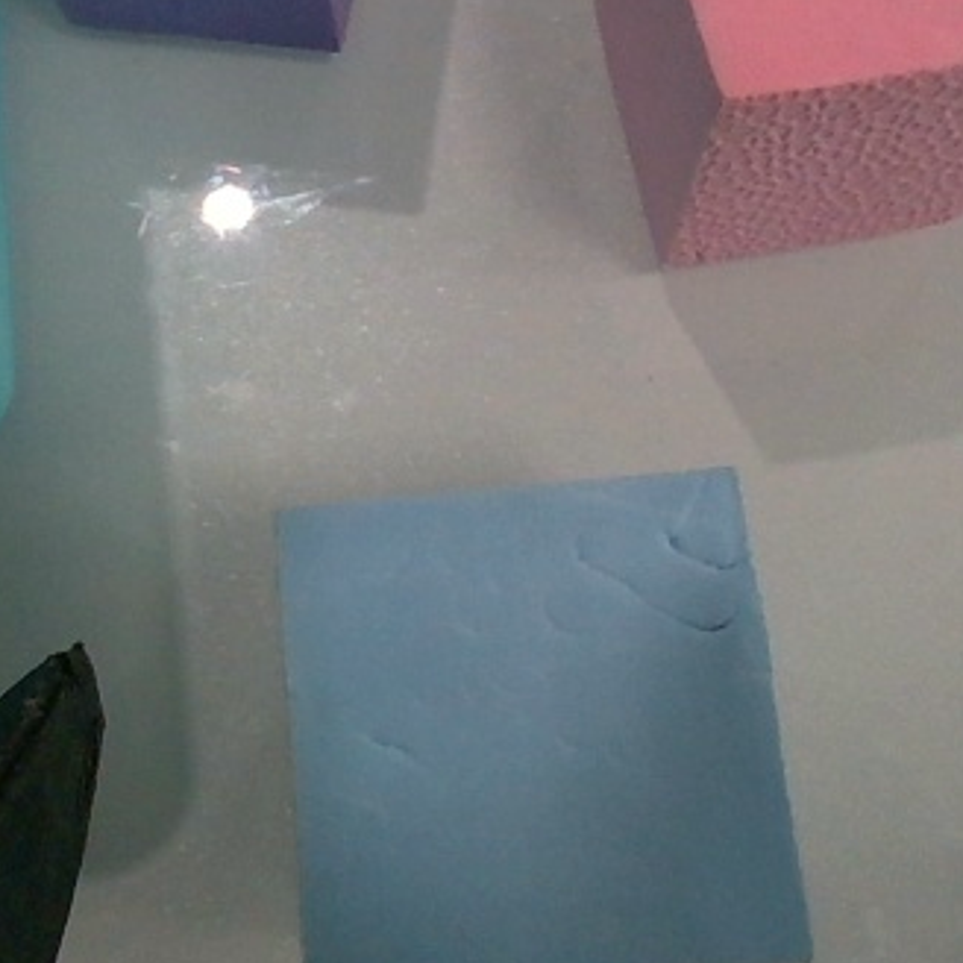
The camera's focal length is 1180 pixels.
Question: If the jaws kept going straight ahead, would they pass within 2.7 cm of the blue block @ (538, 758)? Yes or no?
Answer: No.

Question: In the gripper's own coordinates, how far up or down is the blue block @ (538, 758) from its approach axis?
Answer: Down 4.0 cm.

